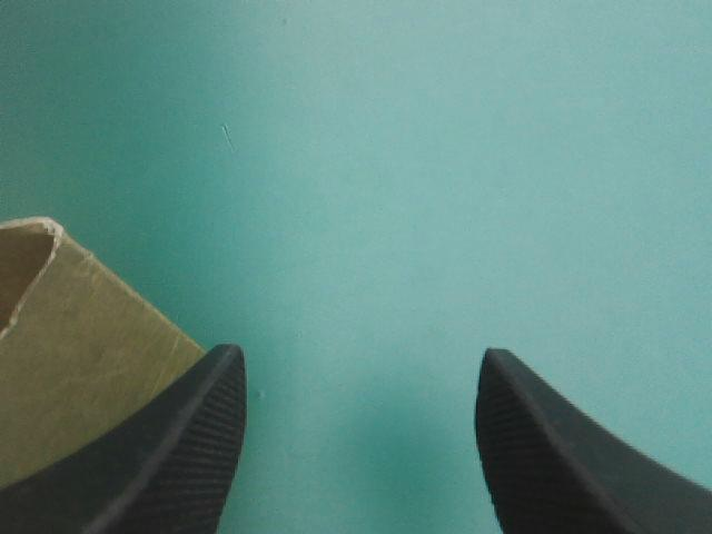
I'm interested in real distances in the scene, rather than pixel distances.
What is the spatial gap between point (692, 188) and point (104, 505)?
1.149 feet

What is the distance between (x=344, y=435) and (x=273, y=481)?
0.044 meters

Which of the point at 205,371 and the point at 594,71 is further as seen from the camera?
the point at 594,71

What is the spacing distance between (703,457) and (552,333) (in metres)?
0.094

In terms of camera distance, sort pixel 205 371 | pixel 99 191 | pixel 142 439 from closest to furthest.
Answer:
pixel 142 439 → pixel 205 371 → pixel 99 191

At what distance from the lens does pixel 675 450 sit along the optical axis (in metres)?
0.284

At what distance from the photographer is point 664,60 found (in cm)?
35.1

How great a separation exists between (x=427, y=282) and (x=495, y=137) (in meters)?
0.103

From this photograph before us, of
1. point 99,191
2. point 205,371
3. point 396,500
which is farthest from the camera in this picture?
point 99,191

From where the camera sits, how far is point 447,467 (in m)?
0.291

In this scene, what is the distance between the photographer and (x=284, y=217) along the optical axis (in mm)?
341

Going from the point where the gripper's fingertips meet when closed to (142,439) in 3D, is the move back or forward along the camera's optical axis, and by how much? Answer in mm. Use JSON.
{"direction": "back", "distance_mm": 41}

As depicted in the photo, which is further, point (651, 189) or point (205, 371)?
point (651, 189)

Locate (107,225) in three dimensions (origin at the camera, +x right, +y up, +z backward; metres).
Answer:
(-0.158, 0.010, -0.353)

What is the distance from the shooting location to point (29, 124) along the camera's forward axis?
1.248ft

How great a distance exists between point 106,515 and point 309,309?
26.1cm

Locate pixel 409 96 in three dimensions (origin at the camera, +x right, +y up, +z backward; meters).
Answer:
(0.036, 0.095, -0.358)

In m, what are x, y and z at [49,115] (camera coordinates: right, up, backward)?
(-0.210, 0.087, -0.381)

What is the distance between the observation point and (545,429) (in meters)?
0.086

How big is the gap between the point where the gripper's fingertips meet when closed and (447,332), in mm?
197

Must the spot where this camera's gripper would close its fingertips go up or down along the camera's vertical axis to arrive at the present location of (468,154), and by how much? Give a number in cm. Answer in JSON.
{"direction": "up", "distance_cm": 8.7}

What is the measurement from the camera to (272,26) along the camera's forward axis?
383 mm

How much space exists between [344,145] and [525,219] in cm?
12.1

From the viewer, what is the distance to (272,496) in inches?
11.54

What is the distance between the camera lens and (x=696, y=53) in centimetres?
35.0

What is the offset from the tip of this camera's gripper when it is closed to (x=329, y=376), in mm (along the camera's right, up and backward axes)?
(-15, -44, -187)
